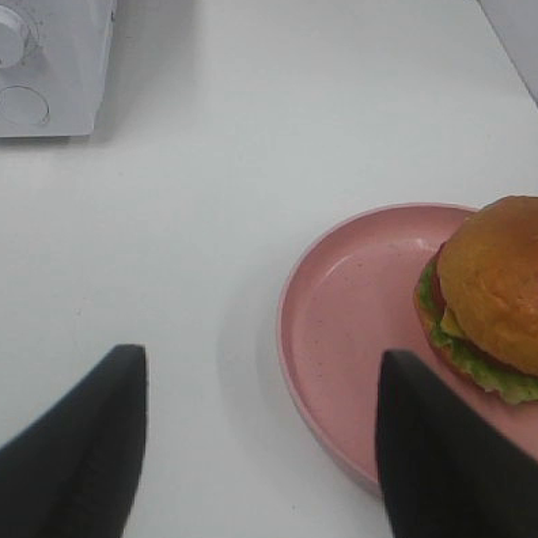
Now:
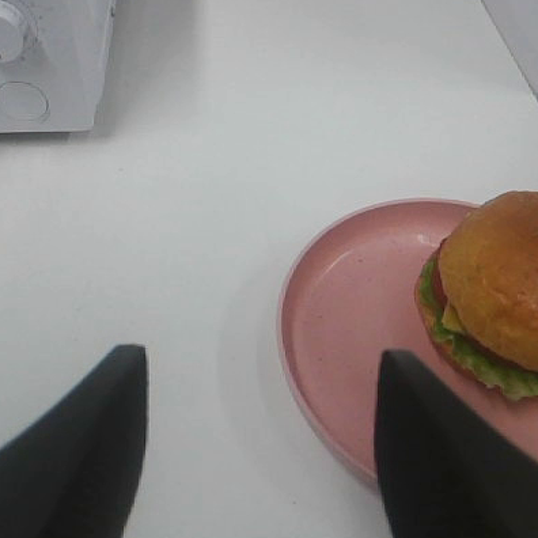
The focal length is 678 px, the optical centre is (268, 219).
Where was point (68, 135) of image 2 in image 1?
[69, 139]
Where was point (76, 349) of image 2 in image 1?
[77, 353]
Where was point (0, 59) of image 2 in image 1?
[1, 64]
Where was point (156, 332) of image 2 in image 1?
[154, 334]
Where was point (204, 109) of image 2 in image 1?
[204, 113]
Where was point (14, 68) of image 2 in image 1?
[14, 73]
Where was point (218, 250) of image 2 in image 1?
[217, 254]
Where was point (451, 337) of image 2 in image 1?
[450, 341]
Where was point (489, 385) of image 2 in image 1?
[488, 389]
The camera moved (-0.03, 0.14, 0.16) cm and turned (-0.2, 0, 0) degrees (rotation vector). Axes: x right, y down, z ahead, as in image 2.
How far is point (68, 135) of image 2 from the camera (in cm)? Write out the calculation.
Same point in image 1: (69, 139)
Lens distortion: small
With the camera's turn undone = (69, 139) rotated by (0.2, 0, 0) degrees = (69, 137)
Parallax in y = 137 − 135 = 2 px, too small to triangulate
Estimated depth ≈ 52.5 cm
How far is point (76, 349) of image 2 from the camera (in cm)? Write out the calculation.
Same point in image 1: (77, 353)
Lens distortion: small
With the camera's turn undone = (77, 353) rotated by (0.2, 0, 0) degrees = (77, 351)
Parallax in y = 351 − 349 = 2 px, too small to triangulate
Estimated depth ≈ 40.0 cm
